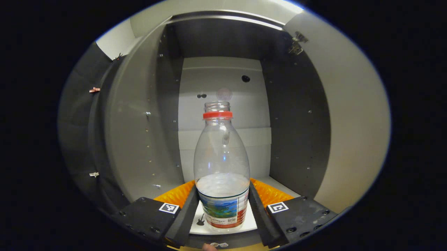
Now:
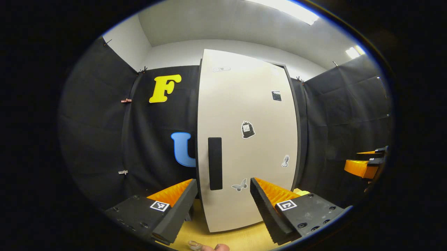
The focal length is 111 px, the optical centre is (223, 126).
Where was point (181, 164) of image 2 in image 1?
hidden
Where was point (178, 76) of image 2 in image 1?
hidden
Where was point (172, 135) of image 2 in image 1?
hidden
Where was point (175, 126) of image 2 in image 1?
hidden
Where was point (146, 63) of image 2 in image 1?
[123, 50]
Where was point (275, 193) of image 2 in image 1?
on the gripper
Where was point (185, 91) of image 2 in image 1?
hidden
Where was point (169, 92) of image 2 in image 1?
hidden
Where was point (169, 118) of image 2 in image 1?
hidden
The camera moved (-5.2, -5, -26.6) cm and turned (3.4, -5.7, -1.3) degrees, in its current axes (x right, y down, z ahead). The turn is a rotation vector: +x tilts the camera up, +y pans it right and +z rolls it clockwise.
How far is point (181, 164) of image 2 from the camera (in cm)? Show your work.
Match in image 1: hidden, so can't triangulate
Depth: about 78.5 cm
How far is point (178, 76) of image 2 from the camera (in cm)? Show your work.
Match in image 1: hidden, so can't triangulate
Depth: about 89.6 cm
